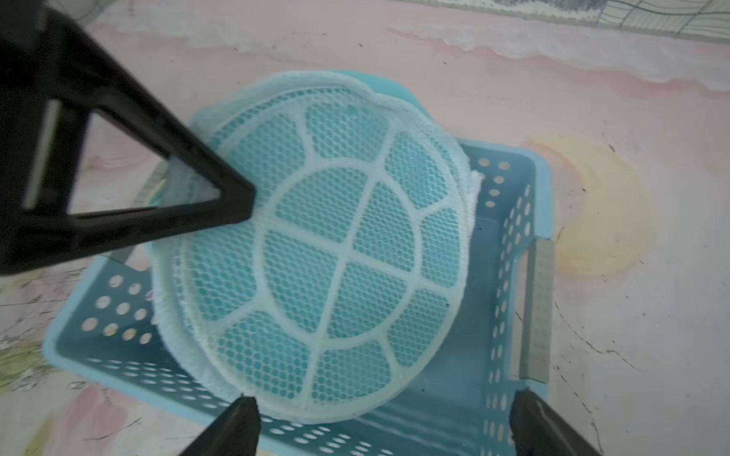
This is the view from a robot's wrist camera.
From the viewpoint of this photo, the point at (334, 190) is 6 inches away.
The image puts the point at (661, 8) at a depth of 15 inches.
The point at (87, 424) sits 10 inches from the camera.
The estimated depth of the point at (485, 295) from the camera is 10 inches.
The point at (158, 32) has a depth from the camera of 20 inches.
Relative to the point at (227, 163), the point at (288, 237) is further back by 1 inch.
